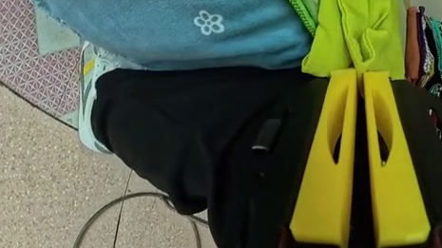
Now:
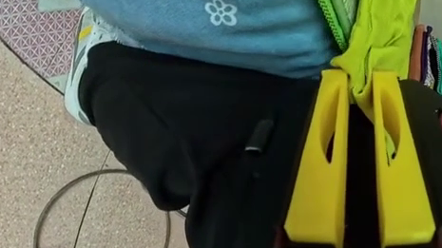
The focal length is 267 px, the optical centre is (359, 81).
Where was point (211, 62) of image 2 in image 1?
[209, 70]
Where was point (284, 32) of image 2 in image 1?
[267, 31]
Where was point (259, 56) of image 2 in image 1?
[250, 56]
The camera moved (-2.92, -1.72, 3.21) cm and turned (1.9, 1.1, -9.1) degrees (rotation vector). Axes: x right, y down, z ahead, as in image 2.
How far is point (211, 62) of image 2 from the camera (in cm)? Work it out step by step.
Match in image 1: (209, 70)
Lens distortion: too large to triangulate
Depth by eye ≈ 43.0 cm
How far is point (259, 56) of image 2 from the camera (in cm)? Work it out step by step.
Match in image 1: (250, 56)
Lens distortion: too large to triangulate
Depth by eye ≈ 37.6 cm
